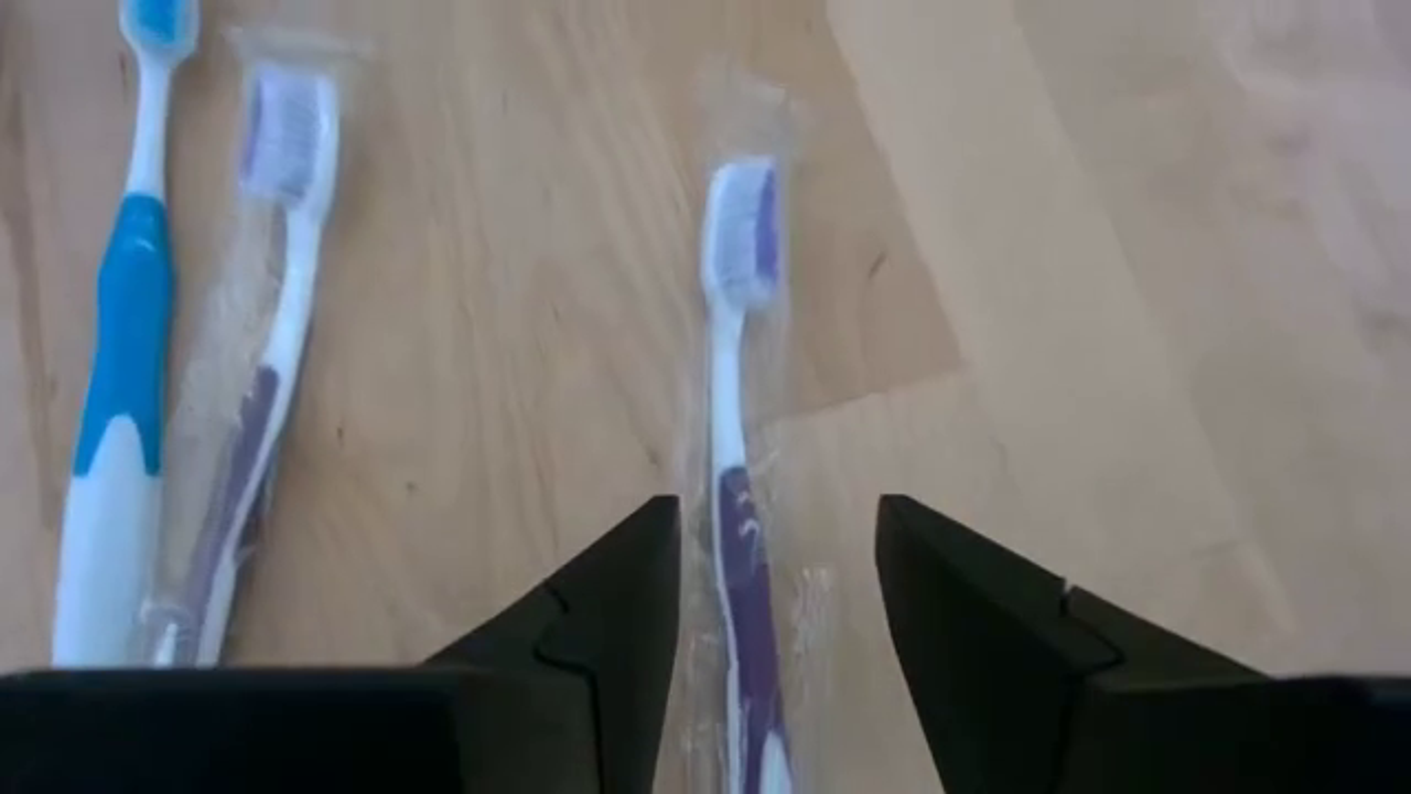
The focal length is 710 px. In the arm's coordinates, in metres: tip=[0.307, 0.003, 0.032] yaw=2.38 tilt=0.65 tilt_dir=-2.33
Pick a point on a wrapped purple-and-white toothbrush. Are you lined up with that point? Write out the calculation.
Wrapped purple-and-white toothbrush: pixel (728, 378)
Where the gripper would land if lowered straight down: (760, 541)
Error right in the picture ≈ -0.006 m
Error up in the picture ≈ 0.034 m
Picture right, in the arm's axes = (cos(yaw), sin(yaw)) = (cos(2.38), sin(2.38)) = (-0.724, 0.690)
Picture up, in the arm's axes = (-sin(yaw), cos(yaw)) = (-0.690, -0.724)
Move = error right × picture right + error up × picture up = -0.006 × (-0.724, 0.690) + 0.034 × (-0.690, -0.724) = (-0.019, -0.029) m
New position = tip + move = (0.307, 0.003) + (-0.019, -0.029) = (0.288, -0.026) m
Distance to move = √((-0.019)² + (-0.029)²) = 0.035 m
Lined up (within 0.02 m)? 0.035 ≥ 0.02, so no
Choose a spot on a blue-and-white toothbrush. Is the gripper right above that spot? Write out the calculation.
Blue-and-white toothbrush: pixel (122, 378)
Where the gripper would land if lowered straight down: (760, 541)
Error right in the picture ≈ -0.129 m
Error up in the picture ≈ 0.030 m
Picture right, in the arm's axes = (cos(yaw), sin(yaw)) = (cos(2.38), sin(2.38)) = (-0.724, 0.690)
Picture up, in the arm's axes = (-sin(yaw), cos(yaw)) = (-0.690, -0.724)
Move = error right × picture right + error up × picture up = -0.129 × (-0.724, 0.690) + 0.030 × (-0.690, -0.724) = (0.073, -0.111) m
New position = tip + move = (0.307, 0.003) + (0.073, -0.111) = (0.380, -0.108) m
Distance to move = √(0.073² + (-0.111)²) = 0.133 m
Lined up (within 0.02 m)? 0.133 ≥ 0.02, so no
